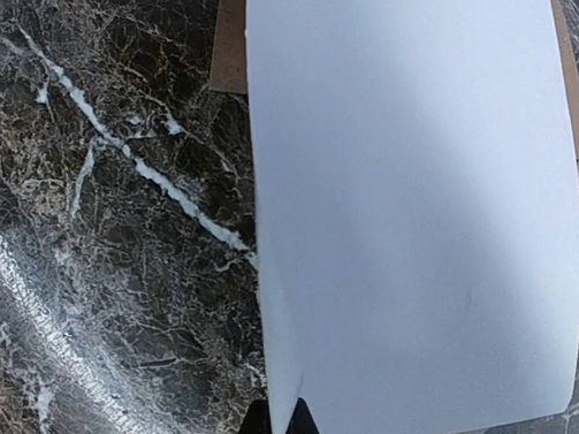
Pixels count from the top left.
Please compute the straight-line distance between the surface at (228,212) and the surface at (43,44). -> 135 mm
Depth of the surface at (188,65) from the viewer? -> 186 mm
Could you estimate how far the surface at (266,413) is from the camera? -> 81 mm
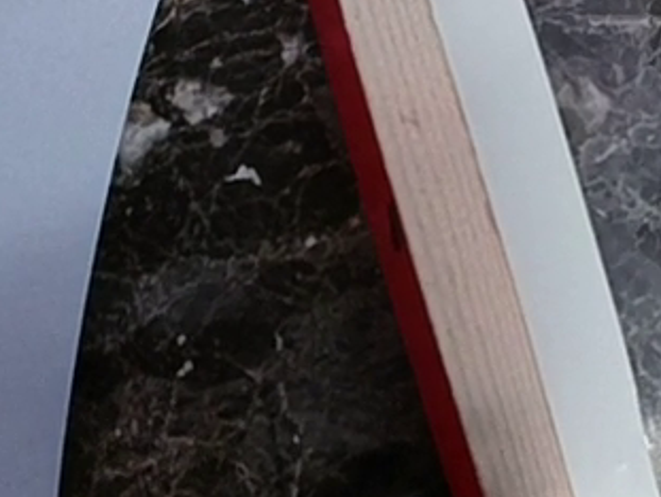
Please compute the straight-line distance between the surface at (628,66) and the surface at (328,457). -> 103 mm
Depth of the surface at (328,457) from the viewer? -> 129 mm
Could you estimate how far the surface at (642,338) is from the camera? -> 143 mm
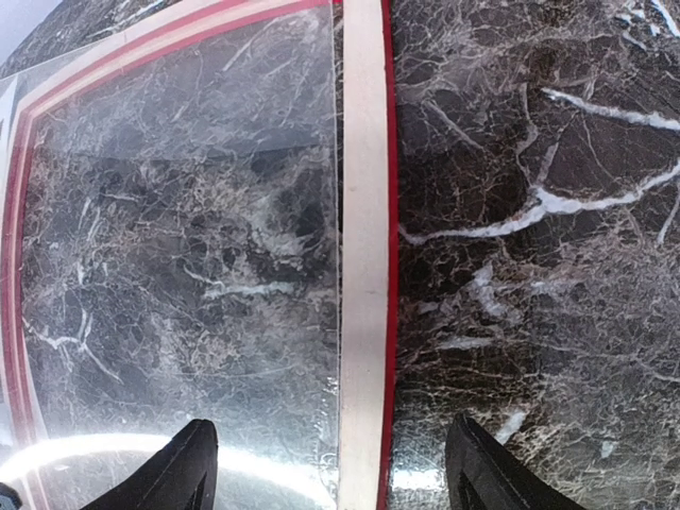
Please compute the straight-line distance between the surface at (202,393) and the surface at (612,459). -> 191 mm
Depth of the surface at (267,221) from the viewer? -> 157 mm
Could you estimate how far the surface at (129,291) is from the camera? -> 185 mm
